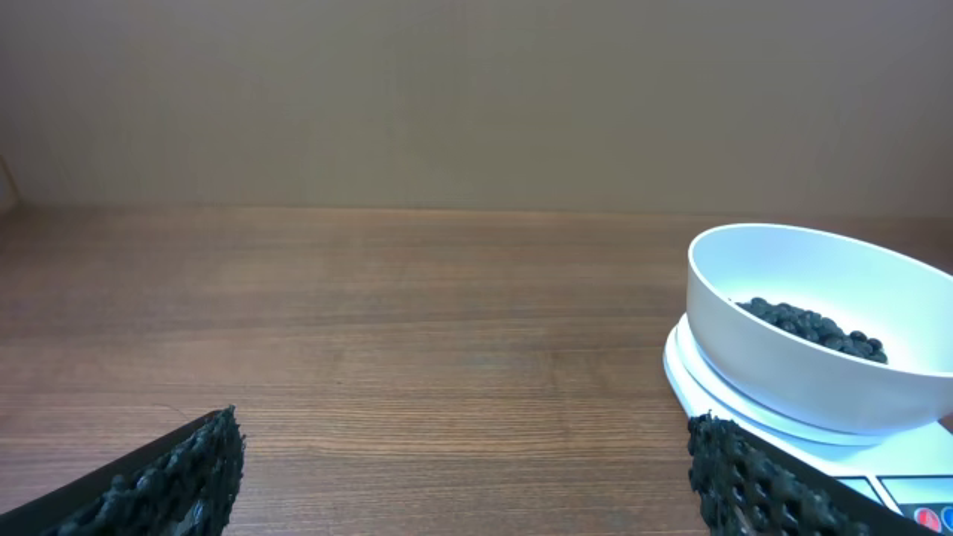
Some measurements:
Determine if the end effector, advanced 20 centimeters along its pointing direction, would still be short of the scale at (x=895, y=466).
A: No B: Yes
A
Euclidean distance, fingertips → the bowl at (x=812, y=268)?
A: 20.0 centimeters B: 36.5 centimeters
B
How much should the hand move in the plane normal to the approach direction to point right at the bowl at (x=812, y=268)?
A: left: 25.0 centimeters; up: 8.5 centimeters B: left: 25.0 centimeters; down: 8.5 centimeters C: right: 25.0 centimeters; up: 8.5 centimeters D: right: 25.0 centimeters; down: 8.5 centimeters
D
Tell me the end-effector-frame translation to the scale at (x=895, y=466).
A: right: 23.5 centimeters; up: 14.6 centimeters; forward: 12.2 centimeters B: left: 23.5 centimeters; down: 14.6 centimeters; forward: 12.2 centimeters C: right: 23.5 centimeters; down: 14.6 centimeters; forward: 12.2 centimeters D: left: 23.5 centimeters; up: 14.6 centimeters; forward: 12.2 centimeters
C
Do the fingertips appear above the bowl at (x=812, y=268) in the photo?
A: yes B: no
B
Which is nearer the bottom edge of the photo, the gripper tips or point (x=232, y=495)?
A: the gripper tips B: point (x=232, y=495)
B
